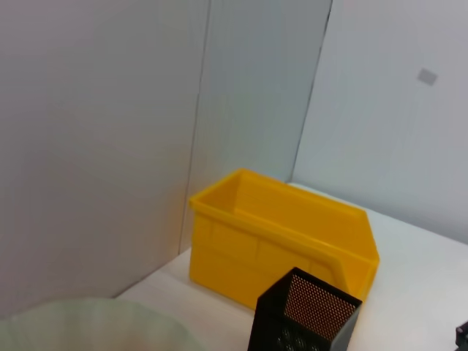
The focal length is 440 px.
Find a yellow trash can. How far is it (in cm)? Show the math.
Pixel: (260, 227)
Opposite edges: (194, 220), (372, 281)
Size in pixels = √((372 − 194)² + (281 − 220)²) = 188 px
Physical size ≈ 23.0 cm
Distance from the camera = focal length × physical size / size in pixels = 440 × 23.0 / 188 = 53.8 cm
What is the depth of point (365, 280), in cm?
53.7
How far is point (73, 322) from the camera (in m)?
0.423
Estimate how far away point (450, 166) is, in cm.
81.5
